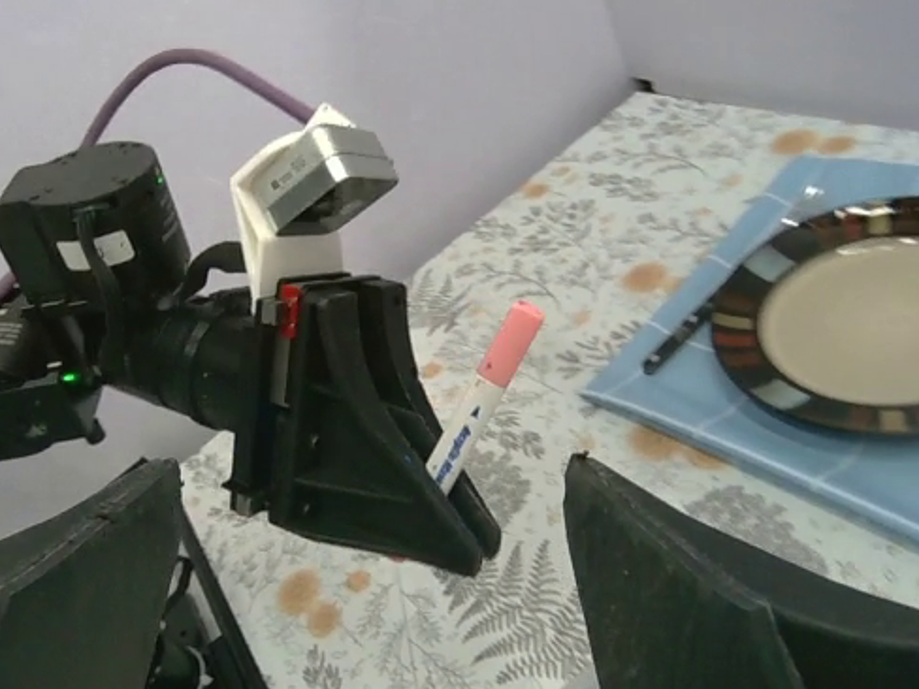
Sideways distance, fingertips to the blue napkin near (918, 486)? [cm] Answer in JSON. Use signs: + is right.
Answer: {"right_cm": 31.3}
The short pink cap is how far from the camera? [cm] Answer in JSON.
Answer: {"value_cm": 25.2}
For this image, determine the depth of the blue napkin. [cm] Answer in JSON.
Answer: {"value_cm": 42.5}
